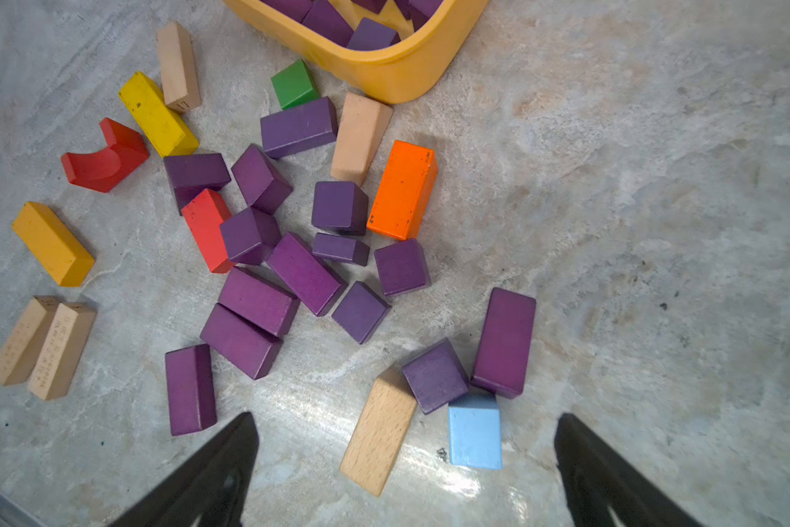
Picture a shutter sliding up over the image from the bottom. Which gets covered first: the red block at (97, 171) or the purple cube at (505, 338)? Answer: the purple cube
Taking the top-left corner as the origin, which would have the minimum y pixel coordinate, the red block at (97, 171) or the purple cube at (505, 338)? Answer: the red block
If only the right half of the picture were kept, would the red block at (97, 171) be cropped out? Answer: yes
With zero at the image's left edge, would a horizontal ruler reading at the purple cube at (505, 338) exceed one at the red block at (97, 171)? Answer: yes
